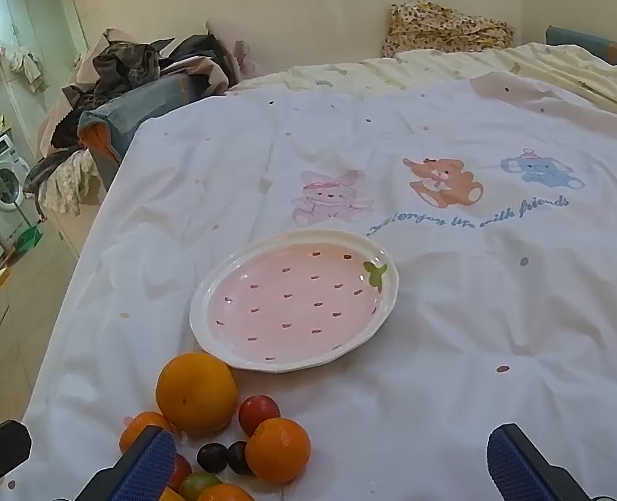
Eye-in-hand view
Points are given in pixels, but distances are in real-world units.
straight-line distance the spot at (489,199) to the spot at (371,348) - 27.6 cm
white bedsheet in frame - yes
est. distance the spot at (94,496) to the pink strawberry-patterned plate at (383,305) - 28.1 cm
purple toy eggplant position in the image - purple toy eggplant not found
